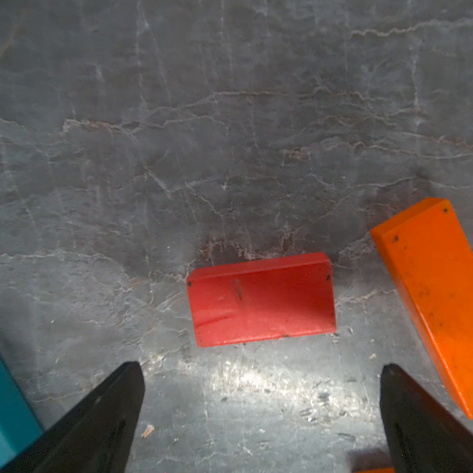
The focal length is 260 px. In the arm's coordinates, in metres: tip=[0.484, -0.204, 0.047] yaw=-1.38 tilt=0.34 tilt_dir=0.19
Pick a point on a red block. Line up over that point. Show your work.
Red block: at (260, 299)
Where the gripper would land: (257, 348)
Gap right in the picture ≈ 0.002 m
Gap up in the picture ≈ 0.021 m
Picture right, in the arm's axes = (cos(yaw), sin(yaw)) = (cos(-1.38), sin(-1.38)) = (0.190, -0.982)
Picture up, in the arm's axes = (-sin(yaw), cos(yaw)) = (0.982, 0.190)
Move = gap right × picture right + gap up × picture up = 0.002 × (0.190, -0.982) + 0.021 × (0.982, 0.190) = (0.021, 0.002) m
New position = tip + move = (0.484, -0.204) + (0.021, 0.002) = (0.505, -0.202) m
Distance to move = √(0.021² + 0.002²) = 0.021 m
Lined up before the move (within 0.02 m)? 0.021 ≥ 0.02, so no
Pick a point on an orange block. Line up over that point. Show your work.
Orange block: at (449, 308)
Where the gripper would land: (257, 348)
Gap right in the picture ≈ 0.080 m
Gap up in the picture ≈ 0.018 m
Picture right, in the arm's axes = (cos(yaw), sin(yaw)) = (cos(-1.38), sin(-1.38)) = (0.190, -0.982)
Picture up, in the arm's axes = (-sin(yaw), cos(yaw)) = (0.982, 0.190)
Move = gap right × picture right + gap up × picture up = 0.080 × (0.190, -0.982) + 0.018 × (0.982, 0.190) = (0.033, -0.075) m
New position = tip + move = (0.484, -0.204) + (0.033, -0.075) = (0.517, -0.279) m
Distance to move = √(0.033² + (-0.075)²) = 0.082 m
Lined up before the move (within 0.02 m)? 0.082 ≥ 0.02, so no
